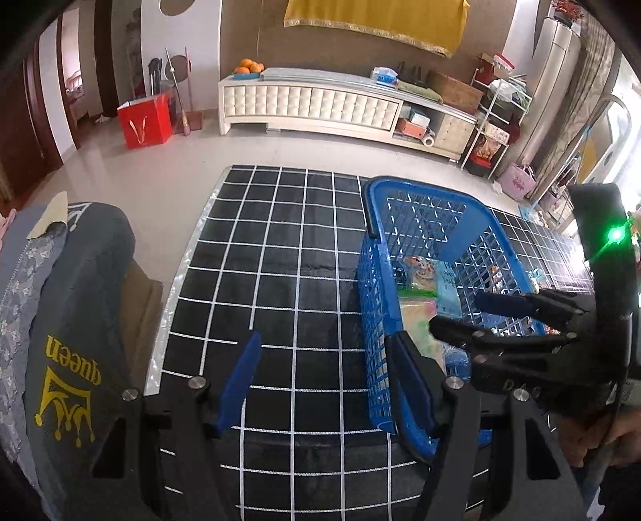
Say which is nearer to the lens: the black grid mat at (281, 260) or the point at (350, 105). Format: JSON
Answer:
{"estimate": "black grid mat at (281, 260)"}
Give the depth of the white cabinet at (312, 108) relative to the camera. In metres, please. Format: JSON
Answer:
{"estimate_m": 1.258}
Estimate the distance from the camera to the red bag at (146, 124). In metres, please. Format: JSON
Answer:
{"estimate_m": 1.086}
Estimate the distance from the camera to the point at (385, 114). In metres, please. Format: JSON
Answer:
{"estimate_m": 1.288}
